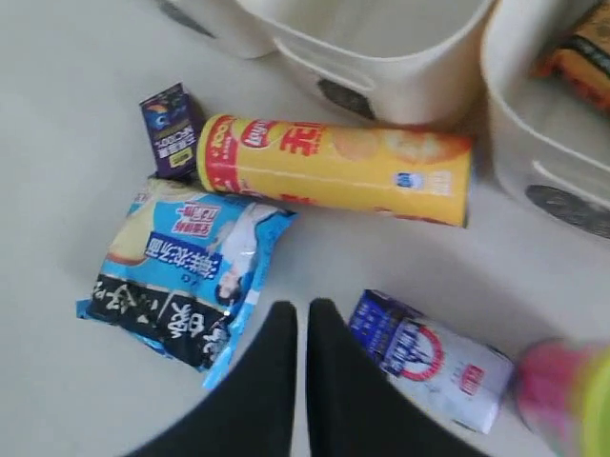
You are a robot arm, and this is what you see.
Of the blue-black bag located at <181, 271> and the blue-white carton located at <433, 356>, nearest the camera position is the blue-white carton.
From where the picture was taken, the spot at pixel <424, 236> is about 37.0 cm away.
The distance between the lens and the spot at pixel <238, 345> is 39.4 cm.
